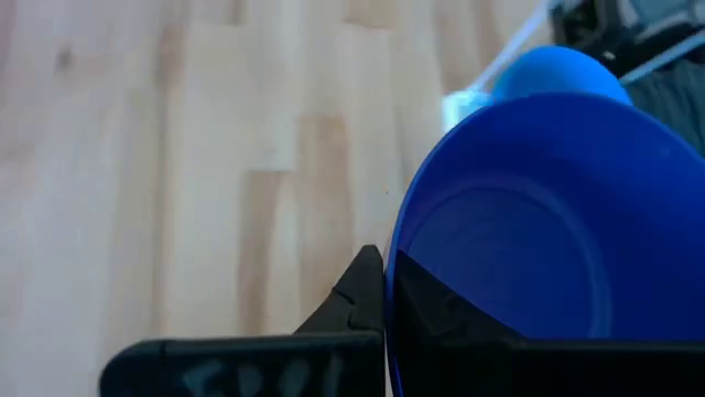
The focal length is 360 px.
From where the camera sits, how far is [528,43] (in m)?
0.361

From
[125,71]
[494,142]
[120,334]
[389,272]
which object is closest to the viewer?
[389,272]

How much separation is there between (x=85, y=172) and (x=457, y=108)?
297 millimetres

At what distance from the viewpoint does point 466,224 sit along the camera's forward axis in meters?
0.139

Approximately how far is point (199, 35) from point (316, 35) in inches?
3.76

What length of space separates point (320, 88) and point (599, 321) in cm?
24.9

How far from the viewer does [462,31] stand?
1.134 ft

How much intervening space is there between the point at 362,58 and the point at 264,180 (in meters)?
0.140

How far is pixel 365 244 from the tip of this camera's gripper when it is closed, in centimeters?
17.2

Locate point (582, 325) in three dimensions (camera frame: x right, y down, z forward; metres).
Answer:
(0.089, 0.049, 0.140)

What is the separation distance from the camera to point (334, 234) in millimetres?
277

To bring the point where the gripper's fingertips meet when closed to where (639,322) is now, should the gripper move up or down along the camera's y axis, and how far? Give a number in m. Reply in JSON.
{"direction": "down", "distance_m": 0.026}

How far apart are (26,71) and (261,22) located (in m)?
0.172

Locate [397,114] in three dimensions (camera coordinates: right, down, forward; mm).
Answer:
(36, -76, 311)

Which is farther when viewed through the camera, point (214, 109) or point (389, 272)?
point (214, 109)

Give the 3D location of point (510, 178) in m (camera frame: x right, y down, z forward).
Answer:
(0.061, -0.009, 0.140)

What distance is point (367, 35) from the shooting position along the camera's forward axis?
321 mm

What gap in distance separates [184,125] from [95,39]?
0.308ft

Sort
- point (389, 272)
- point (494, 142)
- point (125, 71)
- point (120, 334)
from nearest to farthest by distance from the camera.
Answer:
point (389, 272)
point (494, 142)
point (120, 334)
point (125, 71)

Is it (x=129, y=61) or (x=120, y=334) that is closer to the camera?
(x=120, y=334)

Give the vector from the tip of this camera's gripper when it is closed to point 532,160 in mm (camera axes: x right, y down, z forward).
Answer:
(57, -35, 25)

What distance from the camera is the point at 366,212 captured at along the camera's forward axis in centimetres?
28.7

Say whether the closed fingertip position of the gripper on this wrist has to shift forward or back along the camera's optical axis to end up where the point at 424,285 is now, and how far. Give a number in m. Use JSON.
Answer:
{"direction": "back", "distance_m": 0.029}

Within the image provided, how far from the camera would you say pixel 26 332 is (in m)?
0.222

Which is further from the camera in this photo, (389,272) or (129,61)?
(129,61)

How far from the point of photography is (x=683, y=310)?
123mm

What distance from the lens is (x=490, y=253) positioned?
139 mm
